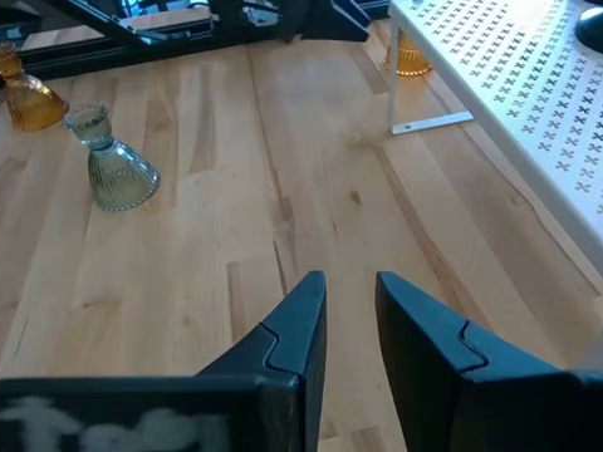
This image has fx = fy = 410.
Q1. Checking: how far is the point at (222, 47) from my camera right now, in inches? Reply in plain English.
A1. The point at (222, 47) appears at a camera distance of 24.9 in.

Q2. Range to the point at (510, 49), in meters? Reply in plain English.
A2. In camera coordinates, the point at (510, 49) has a depth of 0.279 m.

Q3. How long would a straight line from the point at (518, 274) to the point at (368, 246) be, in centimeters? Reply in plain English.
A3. The 3D distance between the point at (518, 274) and the point at (368, 246) comes to 12.3 cm.

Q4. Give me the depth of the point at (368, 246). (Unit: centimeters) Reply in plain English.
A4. In camera coordinates, the point at (368, 246) has a depth of 35.4 cm.

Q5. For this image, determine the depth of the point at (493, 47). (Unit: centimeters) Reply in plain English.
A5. From the viewpoint of this photo, the point at (493, 47) is 28.2 cm away.

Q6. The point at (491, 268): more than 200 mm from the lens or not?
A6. yes

